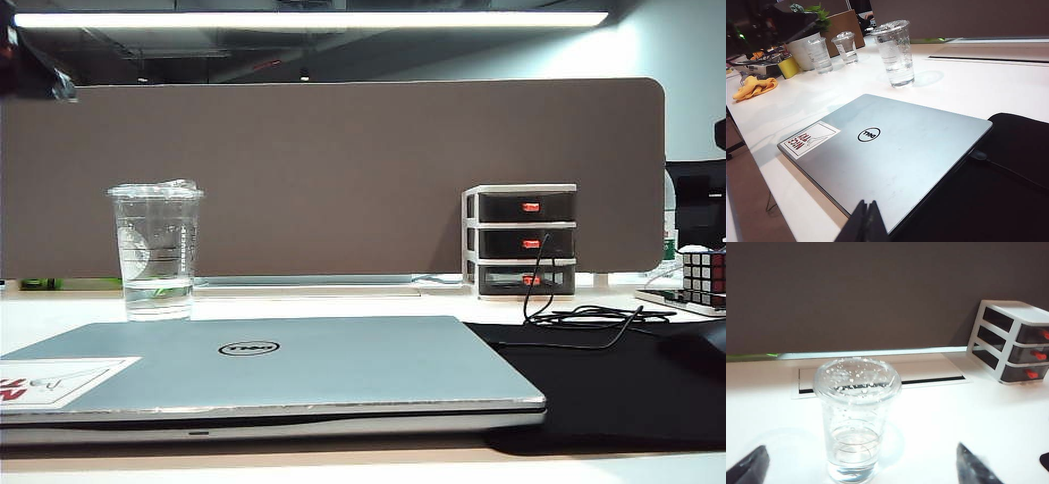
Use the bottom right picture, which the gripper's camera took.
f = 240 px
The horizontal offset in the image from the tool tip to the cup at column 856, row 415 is 2 cm left.
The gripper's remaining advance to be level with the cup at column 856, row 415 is 12 cm.
